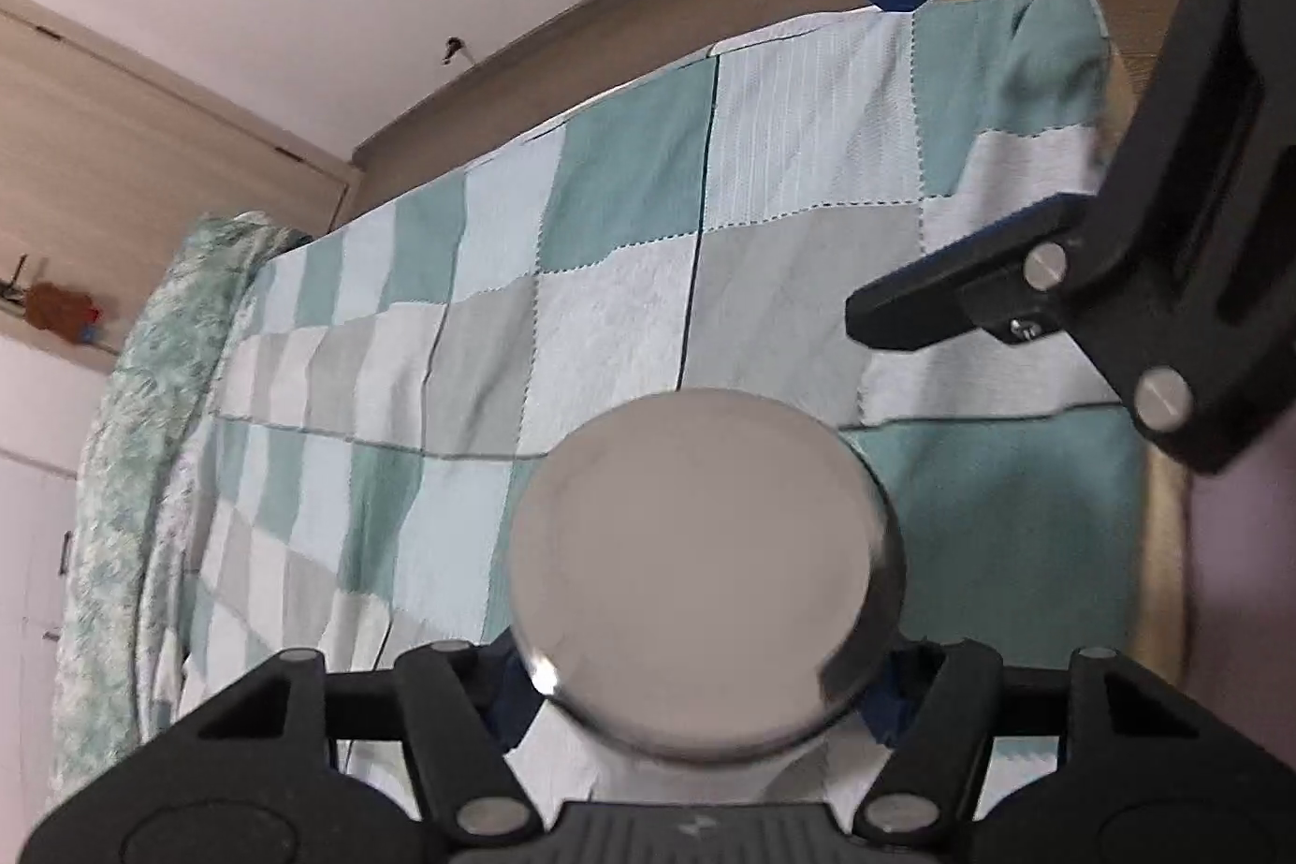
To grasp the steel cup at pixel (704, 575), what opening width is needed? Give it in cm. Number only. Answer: 6.0
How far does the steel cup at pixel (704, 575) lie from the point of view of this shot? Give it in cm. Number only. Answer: 10.2
